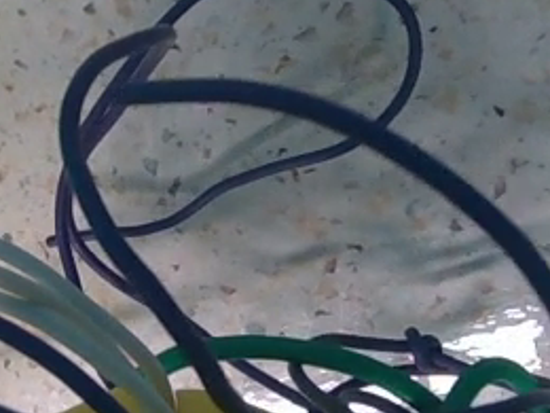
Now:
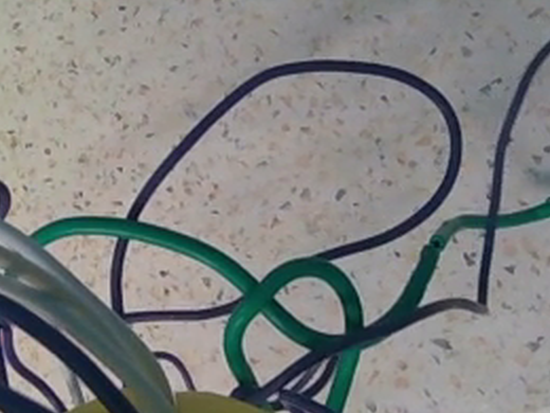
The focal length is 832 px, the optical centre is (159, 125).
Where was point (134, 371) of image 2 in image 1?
on the gripper
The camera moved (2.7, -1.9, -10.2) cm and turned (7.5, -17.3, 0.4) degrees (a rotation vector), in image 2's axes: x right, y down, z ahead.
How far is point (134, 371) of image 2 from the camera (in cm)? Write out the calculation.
Same point in image 1: it moves with the camera, so can't triangulate
Depth ≈ 8.0 cm
